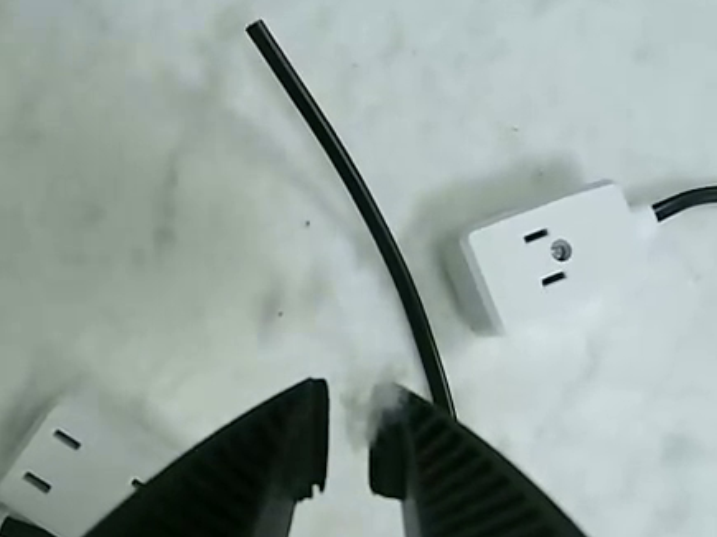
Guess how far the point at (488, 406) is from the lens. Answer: Depth: 0.204 m.
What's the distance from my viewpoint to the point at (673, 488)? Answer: 0.205 m.
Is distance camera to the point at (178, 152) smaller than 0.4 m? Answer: Yes
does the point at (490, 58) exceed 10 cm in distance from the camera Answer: Yes
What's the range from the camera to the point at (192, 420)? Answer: The point at (192, 420) sits about 0.198 m away.
